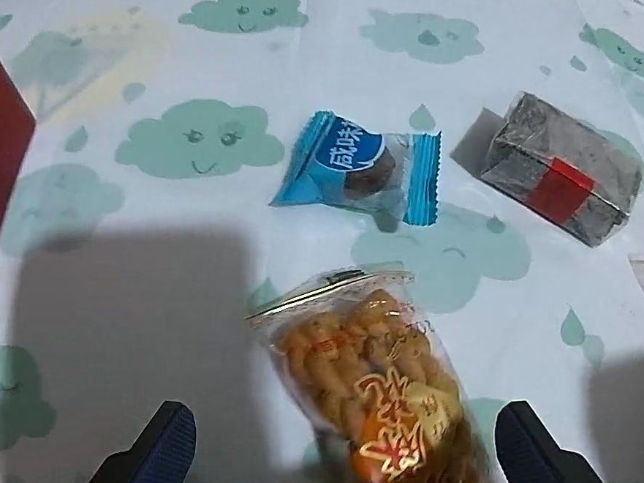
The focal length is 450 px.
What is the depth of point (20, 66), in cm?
17.9
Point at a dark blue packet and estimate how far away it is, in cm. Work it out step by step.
Location: (343, 164)
Edge pixels: (354, 209), (366, 129)
Span in pixels = √((366 - 354)² + (209 - 129)²) = 81 px
Actual span ≈ 2.7 cm
Depth = focal length × actual span / span in pixels = 450 × 2.7 / 81 = 15.0 cm
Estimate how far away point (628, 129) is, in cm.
19.5
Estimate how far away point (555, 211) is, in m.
0.16
